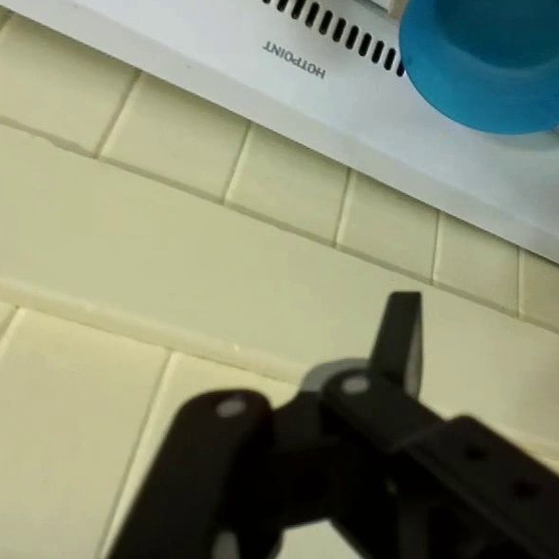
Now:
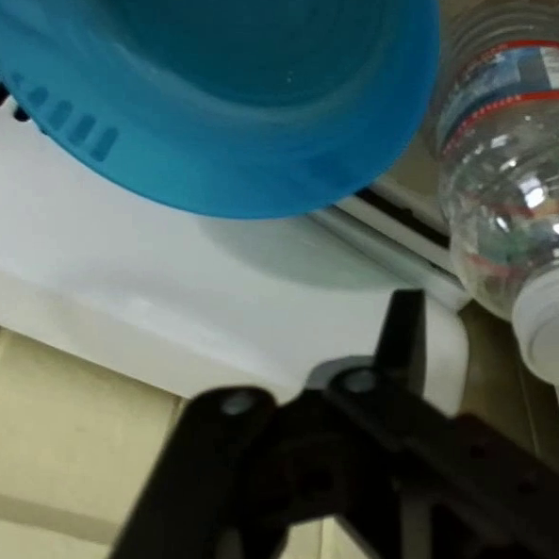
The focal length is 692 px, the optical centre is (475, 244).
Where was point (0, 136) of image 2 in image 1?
[351, 64]
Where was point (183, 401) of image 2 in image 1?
[441, 213]
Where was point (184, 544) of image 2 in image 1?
on the gripper
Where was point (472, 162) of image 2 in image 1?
out of view
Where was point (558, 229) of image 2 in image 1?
out of view
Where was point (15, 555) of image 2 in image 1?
[385, 283]
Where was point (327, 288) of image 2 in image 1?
[520, 148]
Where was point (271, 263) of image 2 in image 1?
[488, 133]
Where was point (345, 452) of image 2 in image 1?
on the gripper
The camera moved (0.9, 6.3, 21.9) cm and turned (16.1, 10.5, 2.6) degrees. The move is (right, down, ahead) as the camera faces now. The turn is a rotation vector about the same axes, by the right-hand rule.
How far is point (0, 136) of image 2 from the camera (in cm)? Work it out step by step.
Same point in image 1: (351, 64)
Lens distortion: small
Without the rotation = (351, 64) rotated by (-16.1, -10.5, -2.6) degrees = (216, 268)
Shift in x = 216 - 0 = 216 px
Pixels from centre = 216 - 475 = -259 px
Depth = (focal length * move right - pixels from centre * move ahead) / shift = (692 * 0.9 - (-259) * 21.9) / 216 = (622.8 - (-5672.1)) / 216 = 6294.9 / 216 = 29.1 cm
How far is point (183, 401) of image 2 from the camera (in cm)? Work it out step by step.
Same point in image 1: (441, 213)
Lens distortion: small
Without the rotation = (441, 213) rotated by (-16.1, -10.5, -2.6) degrees = (311, 418)
Shift in x = 311 - 183 = 128 px
Pixels from centre = 311 - 475 = -164 px
Depth = (focal length * move right - pixels from centre * move ahead) / shift = (692 * 0.9 - (-164) * 21.9) / 128 = (622.8 - (-3591.6)) / 128 = 4214.4 / 128 = 32.9 cm
